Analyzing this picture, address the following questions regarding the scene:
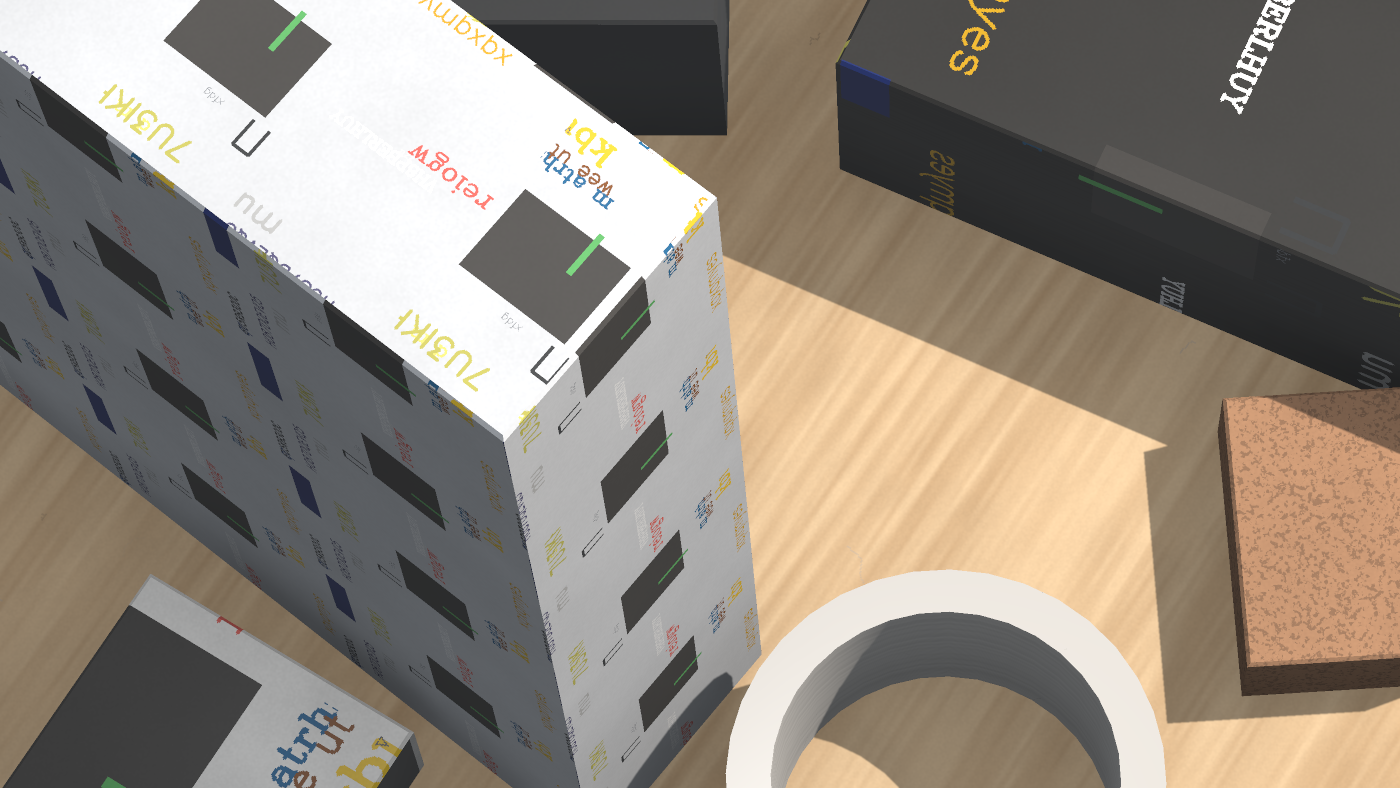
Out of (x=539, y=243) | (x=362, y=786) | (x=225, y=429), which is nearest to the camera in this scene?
(x=539, y=243)

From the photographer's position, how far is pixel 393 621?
45.13 inches

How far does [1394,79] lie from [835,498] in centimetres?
16.1

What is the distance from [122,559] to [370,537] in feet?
0.506

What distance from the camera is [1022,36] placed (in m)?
1.197

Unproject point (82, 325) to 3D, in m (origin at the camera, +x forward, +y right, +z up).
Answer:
(1.121, -0.130, 0.014)

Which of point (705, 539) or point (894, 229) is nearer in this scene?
point (705, 539)

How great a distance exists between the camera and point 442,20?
0.972m

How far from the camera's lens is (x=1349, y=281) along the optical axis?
1177 mm

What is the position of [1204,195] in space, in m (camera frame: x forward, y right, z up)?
(1.182, 0.112, 0.044)

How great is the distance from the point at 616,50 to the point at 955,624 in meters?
0.155

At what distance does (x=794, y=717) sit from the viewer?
1176mm

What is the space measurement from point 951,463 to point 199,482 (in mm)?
178

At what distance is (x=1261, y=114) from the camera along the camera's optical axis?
118.8 cm

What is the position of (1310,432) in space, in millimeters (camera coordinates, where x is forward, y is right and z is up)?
(1204, 138, -9)

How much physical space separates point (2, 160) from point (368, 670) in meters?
0.210

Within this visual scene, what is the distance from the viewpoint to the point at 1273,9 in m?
1.197

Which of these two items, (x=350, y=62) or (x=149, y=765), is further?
(x=149, y=765)

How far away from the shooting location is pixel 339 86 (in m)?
0.968

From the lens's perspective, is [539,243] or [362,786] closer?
[539,243]

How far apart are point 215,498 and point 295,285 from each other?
22.3 centimetres

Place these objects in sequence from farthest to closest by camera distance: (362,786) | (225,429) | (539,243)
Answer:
(362,786) → (225,429) → (539,243)

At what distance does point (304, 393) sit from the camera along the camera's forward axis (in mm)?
1025
